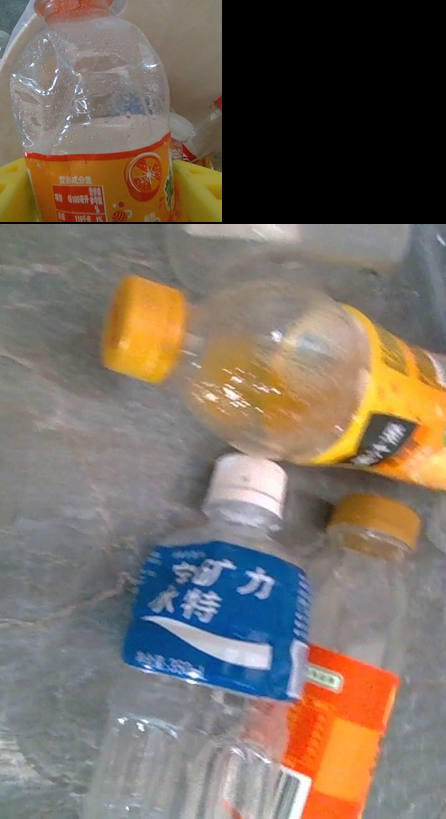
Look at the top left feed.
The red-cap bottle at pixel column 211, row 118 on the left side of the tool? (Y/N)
N

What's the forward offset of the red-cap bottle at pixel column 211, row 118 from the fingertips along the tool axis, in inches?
The red-cap bottle at pixel column 211, row 118: 6.4 in.

